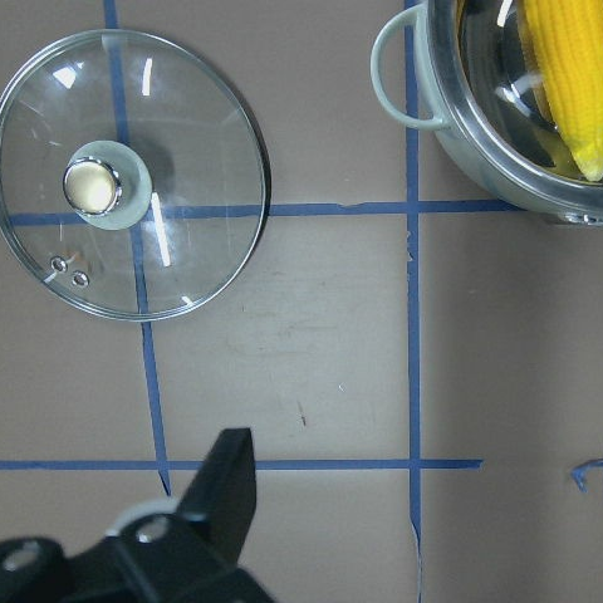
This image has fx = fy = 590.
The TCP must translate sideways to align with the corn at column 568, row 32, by 9.7 cm right.
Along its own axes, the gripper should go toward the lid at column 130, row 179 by 21.6 cm left and 6.9 cm up.
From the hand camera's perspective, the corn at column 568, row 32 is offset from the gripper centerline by 16.0 cm up.
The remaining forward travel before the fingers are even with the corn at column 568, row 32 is 25.1 cm.
